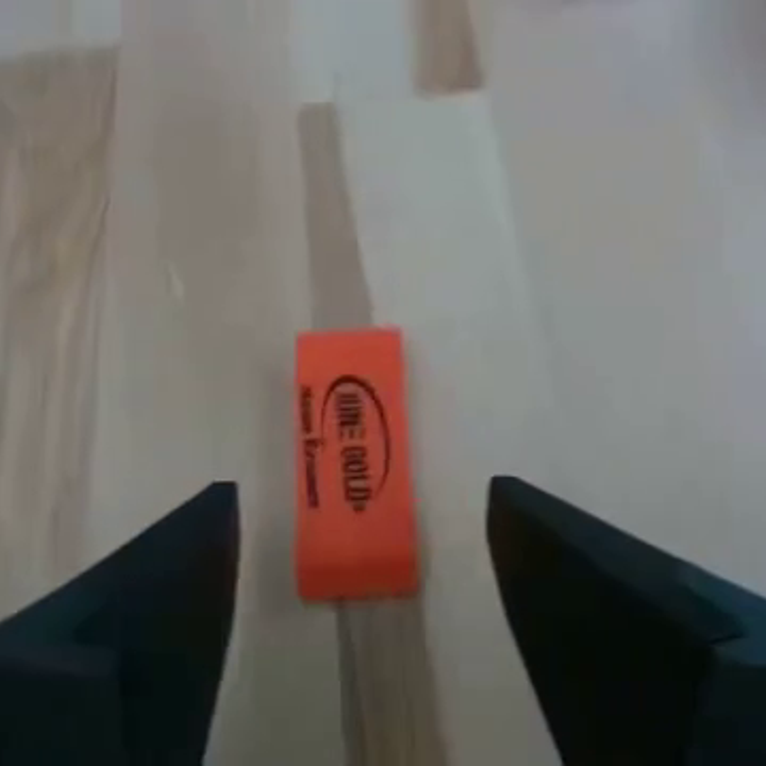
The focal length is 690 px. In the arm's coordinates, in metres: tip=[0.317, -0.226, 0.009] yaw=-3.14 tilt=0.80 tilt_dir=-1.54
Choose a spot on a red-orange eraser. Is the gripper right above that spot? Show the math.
Red-orange eraser: pixel (354, 456)
Where the gripper would land: (357, 522)
Offset right in the image ≈ 0.000 m
Offset up in the image ≈ 0.012 m
Image right, in the arm's axes = (cos(yaw), sin(yaw)) = (cos(-3.14), sin(-3.14)) = (-1.000, -0.002)
Image up, in the arm's axes = (-sin(yaw), cos(yaw)) = (0.002, -1.000)
Move = offset right × image right + offset up × image up = 0.000 × (-1.000, -0.002) + 0.012 × (0.002, -1.000) = (0.000, -0.012) m
Goal = tip + move = (0.317, -0.226) + (0.000, -0.012) = (0.317, -0.238) m
Length of the move = √(0.000² + (-0.012)²) = 0.012 m
Lined up (within 0.02 m)? 0.012 < 0.02, so yes
